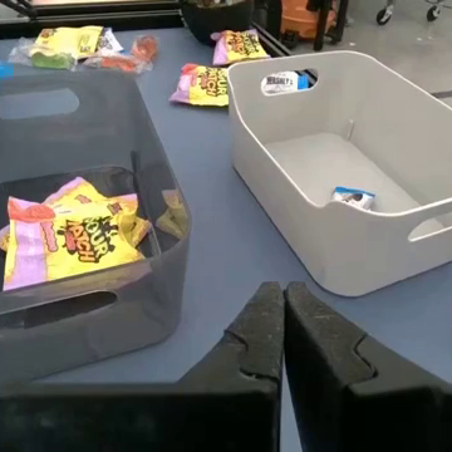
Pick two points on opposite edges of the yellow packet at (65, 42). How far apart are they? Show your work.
True span ≈ 7.3 cm
Edges: (35, 42), (97, 42)
Span in the image = 97 - 35 = 62 px
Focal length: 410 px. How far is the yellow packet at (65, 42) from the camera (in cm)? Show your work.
Depth = focal length * true span / span in the image = 410 * 7.3 / 62 = 48.3 cm
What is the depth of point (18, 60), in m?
0.47
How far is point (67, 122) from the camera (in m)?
0.30
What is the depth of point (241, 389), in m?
0.04
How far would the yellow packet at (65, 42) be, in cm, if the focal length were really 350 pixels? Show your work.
Depth = focal length * true span / span in the image = 350 * 7.3 / 62 = 41.2 cm
